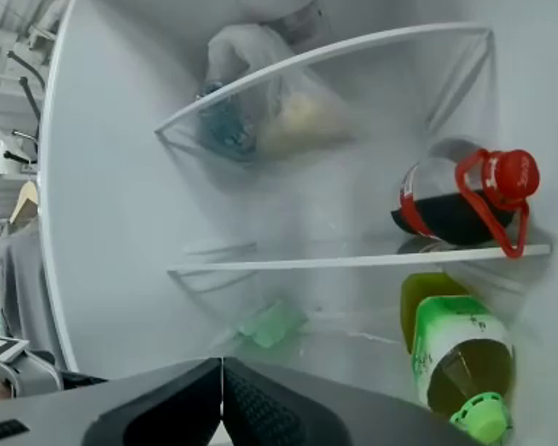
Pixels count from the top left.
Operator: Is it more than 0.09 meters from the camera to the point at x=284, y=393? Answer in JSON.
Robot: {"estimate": false}
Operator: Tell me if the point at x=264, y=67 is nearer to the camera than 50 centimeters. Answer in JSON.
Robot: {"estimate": true}
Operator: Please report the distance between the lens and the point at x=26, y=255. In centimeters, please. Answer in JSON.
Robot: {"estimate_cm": 31.1}
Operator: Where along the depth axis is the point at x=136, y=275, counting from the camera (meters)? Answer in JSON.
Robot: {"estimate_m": 0.221}
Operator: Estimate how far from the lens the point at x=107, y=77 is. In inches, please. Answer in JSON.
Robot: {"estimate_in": 8.0}
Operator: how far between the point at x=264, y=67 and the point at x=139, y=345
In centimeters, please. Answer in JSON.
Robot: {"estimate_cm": 45.1}
